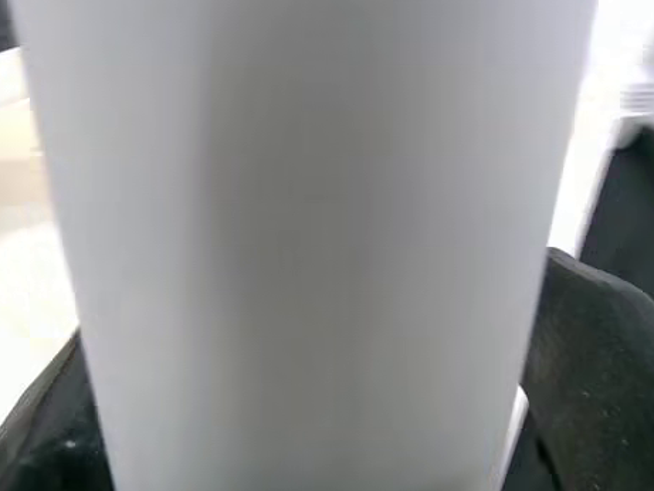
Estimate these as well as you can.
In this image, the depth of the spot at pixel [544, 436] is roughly 8.0cm.
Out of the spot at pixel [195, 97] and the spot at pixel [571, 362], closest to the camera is the spot at pixel [195, 97].
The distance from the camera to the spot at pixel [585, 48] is 5.5cm.
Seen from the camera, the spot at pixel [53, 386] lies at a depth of 6.5cm.
